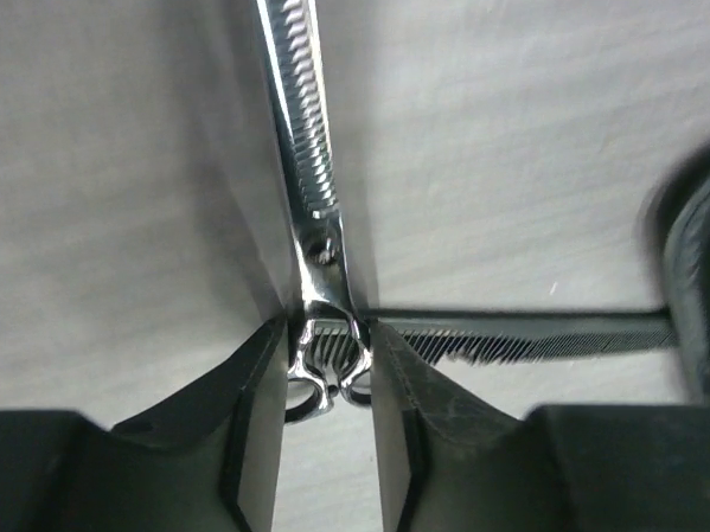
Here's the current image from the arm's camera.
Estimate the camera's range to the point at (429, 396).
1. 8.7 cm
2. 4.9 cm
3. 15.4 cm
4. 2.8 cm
1
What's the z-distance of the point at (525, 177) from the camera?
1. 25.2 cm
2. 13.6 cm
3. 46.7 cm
2
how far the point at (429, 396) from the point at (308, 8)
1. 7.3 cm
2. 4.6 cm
1
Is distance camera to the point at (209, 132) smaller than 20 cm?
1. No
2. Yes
2
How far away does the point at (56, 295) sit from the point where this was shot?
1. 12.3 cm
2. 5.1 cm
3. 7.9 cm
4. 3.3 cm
1
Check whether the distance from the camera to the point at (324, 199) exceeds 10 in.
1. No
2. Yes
1
